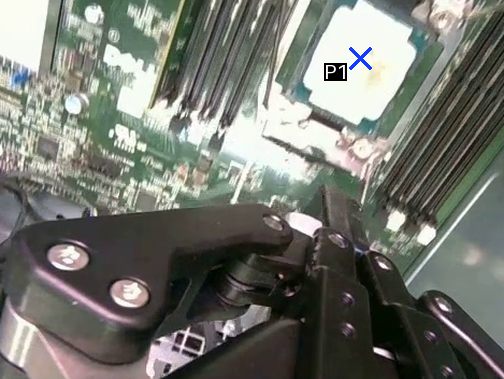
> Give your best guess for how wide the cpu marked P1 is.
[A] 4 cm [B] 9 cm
A
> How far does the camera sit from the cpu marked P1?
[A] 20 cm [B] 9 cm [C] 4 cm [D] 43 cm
A
